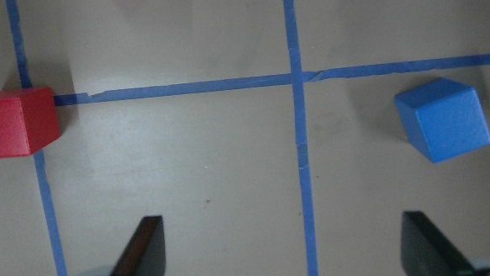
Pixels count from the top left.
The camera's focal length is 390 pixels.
(1) If the red block located at <18, 119> were nudged slightly to the right from the camera's view, would the red block located at <18, 119> and the blue block located at <440, 113> end up closer together or further apart?
Solution: Closer together.
(2) Hit the red block located at <18, 119> sideways toward the farthest side edge of the frame. Which way is that, right or left?
Solution: Right.
